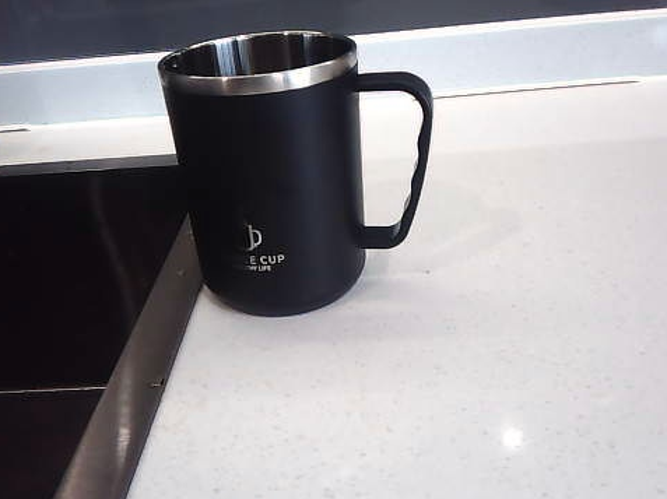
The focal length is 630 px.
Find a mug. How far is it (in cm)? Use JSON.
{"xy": [263, 104], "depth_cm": 24.0}
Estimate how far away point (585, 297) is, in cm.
29.2
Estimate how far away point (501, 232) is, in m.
0.350
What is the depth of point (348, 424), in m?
0.235
